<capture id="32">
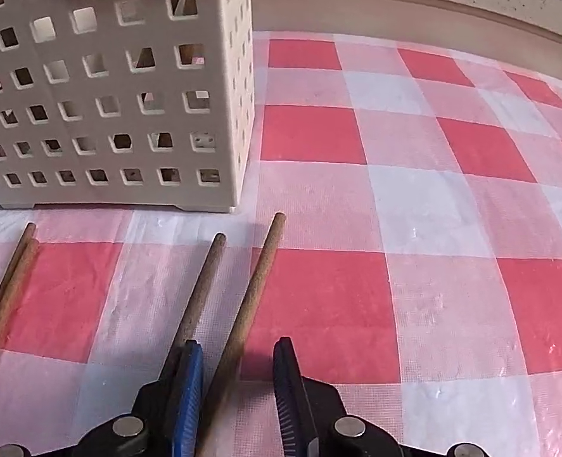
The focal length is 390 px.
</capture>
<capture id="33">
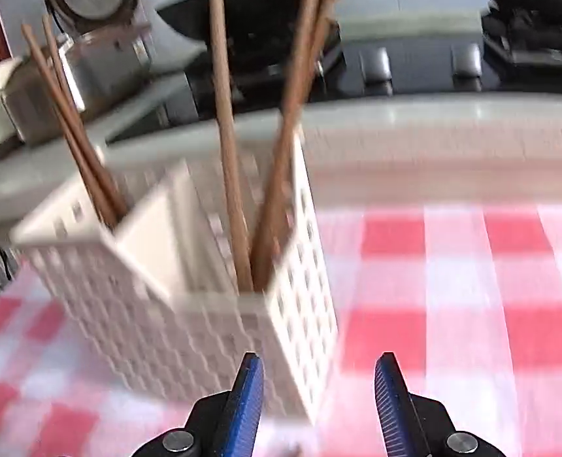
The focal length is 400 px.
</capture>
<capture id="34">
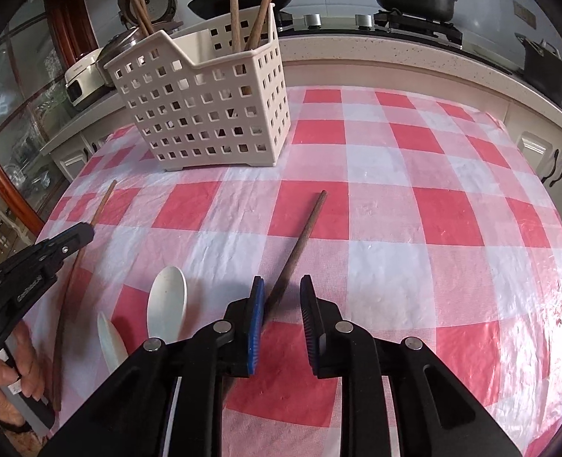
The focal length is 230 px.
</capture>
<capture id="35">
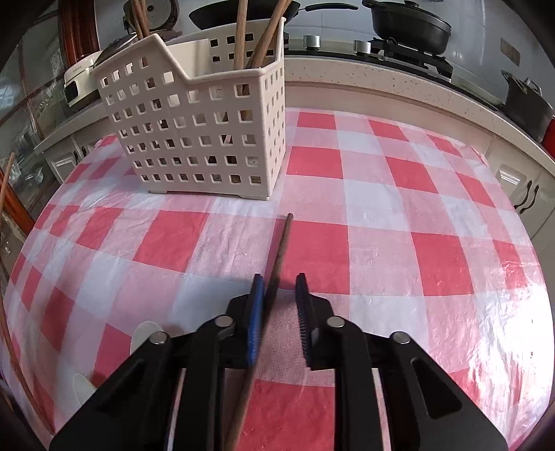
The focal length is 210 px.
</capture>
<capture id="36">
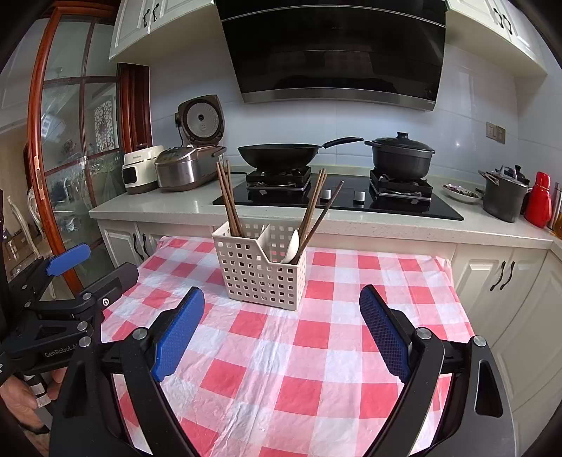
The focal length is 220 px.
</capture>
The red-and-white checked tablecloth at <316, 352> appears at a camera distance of 30.0 centimeters.
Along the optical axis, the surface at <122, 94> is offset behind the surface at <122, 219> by 18.6 centimeters.
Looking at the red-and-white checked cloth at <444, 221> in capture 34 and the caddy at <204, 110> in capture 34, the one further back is the caddy.
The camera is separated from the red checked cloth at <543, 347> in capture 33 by 21.4 centimeters.
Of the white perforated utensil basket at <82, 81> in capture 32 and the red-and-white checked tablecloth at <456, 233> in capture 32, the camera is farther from the red-and-white checked tablecloth.
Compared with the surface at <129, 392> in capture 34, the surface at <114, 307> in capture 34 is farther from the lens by 9.5 centimeters.
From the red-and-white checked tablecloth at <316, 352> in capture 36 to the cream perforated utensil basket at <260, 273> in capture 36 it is 16.1 centimeters.
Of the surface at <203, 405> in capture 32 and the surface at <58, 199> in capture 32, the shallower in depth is the surface at <203, 405> in capture 32.
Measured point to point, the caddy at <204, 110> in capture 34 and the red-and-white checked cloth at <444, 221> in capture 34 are 21.1 centimeters apart.
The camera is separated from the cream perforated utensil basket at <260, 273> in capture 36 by 35.9 centimeters.
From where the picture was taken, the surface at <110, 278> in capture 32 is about 15.0 centimeters away.
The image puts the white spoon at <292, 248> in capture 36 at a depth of 34.6 centimeters.
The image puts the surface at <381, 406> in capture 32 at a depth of 11.9 centimeters.
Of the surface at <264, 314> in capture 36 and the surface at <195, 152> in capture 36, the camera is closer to the surface at <264, 314> in capture 36.
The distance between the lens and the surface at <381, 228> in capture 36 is 49.5 centimeters.
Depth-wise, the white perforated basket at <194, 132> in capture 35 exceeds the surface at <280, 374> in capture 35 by 3.7 centimeters.
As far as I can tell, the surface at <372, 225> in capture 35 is 16.0 centimeters from the camera.
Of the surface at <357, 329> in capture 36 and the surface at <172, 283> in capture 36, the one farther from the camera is the surface at <172, 283> in capture 36.
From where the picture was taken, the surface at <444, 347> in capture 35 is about 9.3 centimeters away.
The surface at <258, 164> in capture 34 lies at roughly 20.6 centimeters from the camera.
